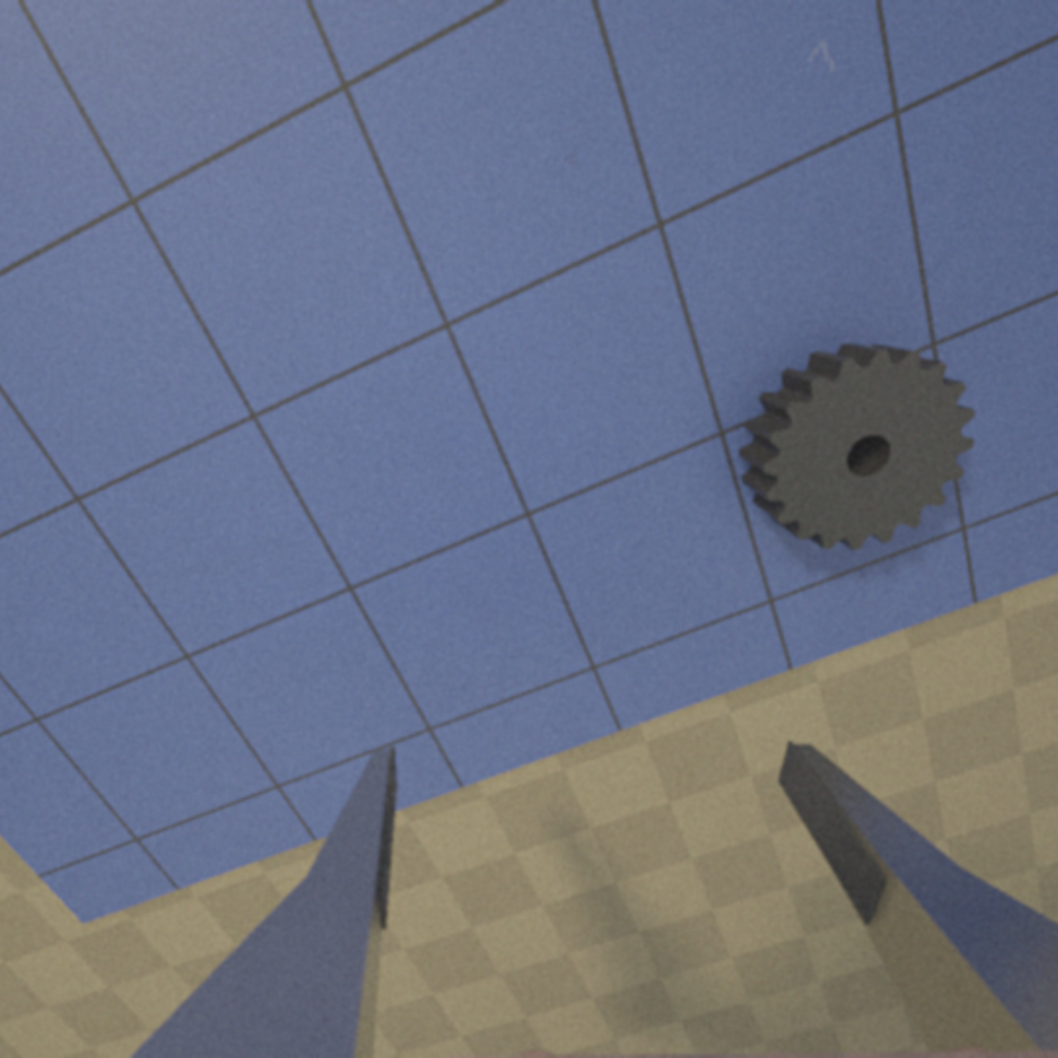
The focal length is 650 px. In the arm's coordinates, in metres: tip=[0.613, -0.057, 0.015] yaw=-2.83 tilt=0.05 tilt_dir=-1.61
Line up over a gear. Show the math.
Gear: pixel (880, 463)
Going straight down, the gripper lands at: (544, 626)
Error right in the image ≈ 0.063 m
Error up in the image ≈ 0.042 m
Image right, in the arm's axes = (cos(yaw), sin(yaw)) = (cos(-2.83), sin(-2.83)) = (-0.952, -0.307)
Image up, in the arm's axes = (-sin(yaw), cos(yaw)) = (0.307, -0.952)
Move = error right × image right + error up × image up = 0.063 × (-0.952, -0.307) + 0.042 × (0.307, -0.952) = (-0.047, -0.059) m
New position = tip + move = (0.613, -0.057) + (-0.047, -0.059) = (0.566, -0.116) m
Length of the move = √((-0.047)² + (-0.059)²) = 0.075 m
Lined up before the move (within 0.02 m)? 0.075 ≥ 0.02, so no
